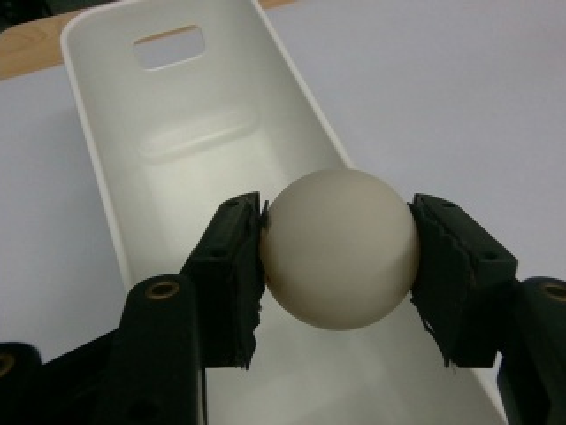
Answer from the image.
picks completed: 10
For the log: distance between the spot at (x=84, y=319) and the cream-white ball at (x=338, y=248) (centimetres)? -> It's about 19.8cm.
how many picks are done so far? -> 10 picks
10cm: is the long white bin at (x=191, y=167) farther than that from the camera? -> Yes
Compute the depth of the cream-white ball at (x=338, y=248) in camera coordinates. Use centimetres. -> 8.3cm or so.
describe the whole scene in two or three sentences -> Two black gripper fingers are pinching a smooth, pale ball in the foreground. Below it is a long white bin with a slot-shaped opening at its far end. The bin sits on a pale grey-white surface, with a bit of light wood showing along the far edge.
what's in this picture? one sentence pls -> A black two-finger gripper is holding an off-white ball over a long white plastic bin.
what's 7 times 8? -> 7 times 8 is 56.
